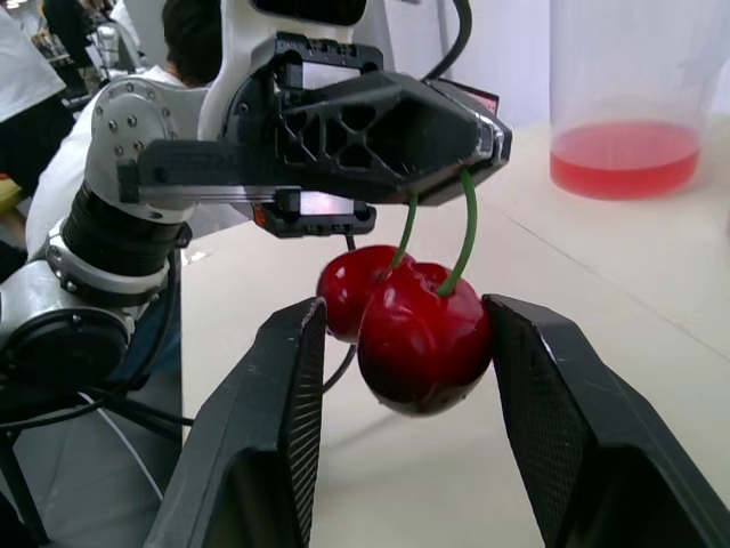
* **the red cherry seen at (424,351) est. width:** 2.6 cm
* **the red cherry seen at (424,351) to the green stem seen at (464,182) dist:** 3.4 cm
